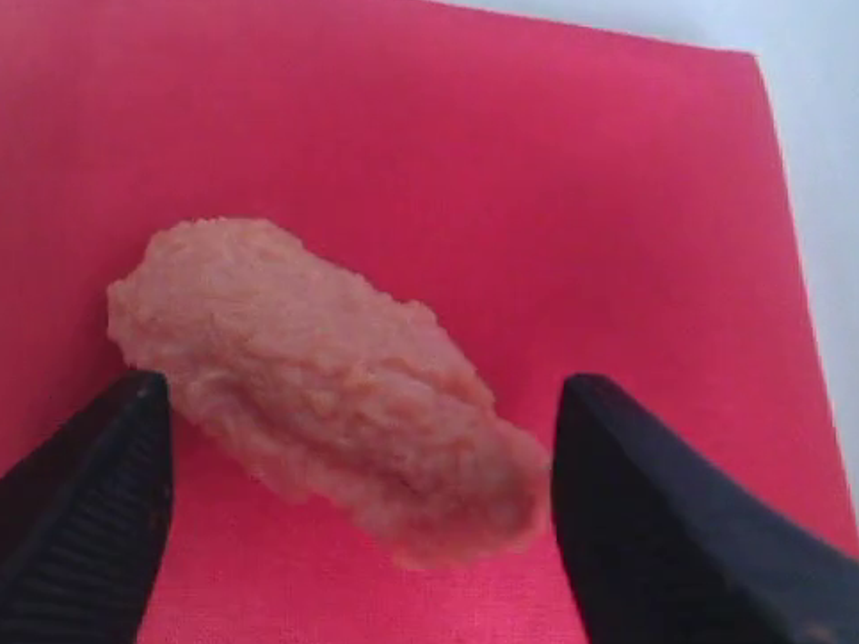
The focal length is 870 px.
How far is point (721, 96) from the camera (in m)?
0.178
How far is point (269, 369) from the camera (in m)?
0.121
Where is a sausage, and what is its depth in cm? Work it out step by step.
Position in the image: (331, 379)
Edges: (126, 276), (548, 506)
Size in the image = sqrt((548 - 126)^2 + (506 - 276)^2) = 481 px
Actual size: about 7.0 cm
Depth = focal length * actual size / size in the image = 870 * 7.0 / 481 = 12.7 cm
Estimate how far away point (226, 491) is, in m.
0.134
